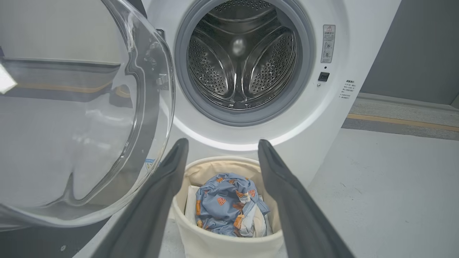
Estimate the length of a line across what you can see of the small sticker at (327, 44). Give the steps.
Physical size ≈ 8.0 cm
Edges: (327, 62), (329, 25)
Apparent size = sqrt((329 - 327)^2 + (62 - 25)^2) = 37 px
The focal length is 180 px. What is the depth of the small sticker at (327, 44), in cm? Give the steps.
Distance from the camera = focal length * physical size / apparent size = 180 * 8.0 / 37 = 38.9 cm
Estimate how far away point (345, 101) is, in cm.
44.6
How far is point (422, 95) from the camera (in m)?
1.42
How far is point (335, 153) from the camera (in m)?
0.97
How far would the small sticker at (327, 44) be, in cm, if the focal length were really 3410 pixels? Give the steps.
Distance from the camera = focal length * physical size / apparent size = 3410 * 8.0 / 37 = 737.3 cm
